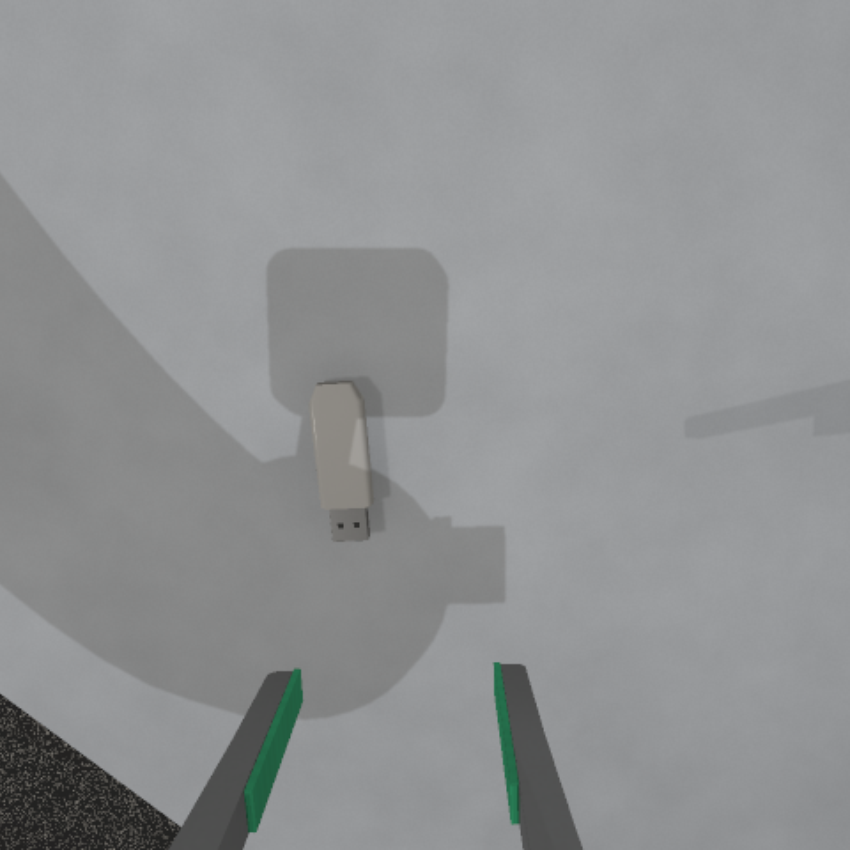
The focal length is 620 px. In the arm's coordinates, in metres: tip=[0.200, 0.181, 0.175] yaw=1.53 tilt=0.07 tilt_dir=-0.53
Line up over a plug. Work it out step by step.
Plug: pixel (342, 457)
Spot straight below the gripper: (429, 478)
Gap right in the image ~ -0.026 m
Gap up in the image ~ 0.010 m
Image right, in the arm's axes = (cos(yaw), sin(yaw)) = (cos(1.53), sin(1.53)) = (0.041, 0.999)
Image up, in the arm's axes = (-sin(yaw), cos(yaw)) = (-0.999, 0.041)
Move = gap right * image right + gap up * image up = -0.026 * (0.041, 0.999) + 0.010 * (-0.999, 0.041) = (-0.011, -0.026) m
Target = tip + move = (0.200, 0.181) + (-0.011, -0.026) = (0.189, 0.155) m
Distance to move = sqrt((-0.011)**2 + (-0.026)**2) = 0.028 m
Lined up to begin with (within 0.02 m)? 0.028 >= 0.02, so no
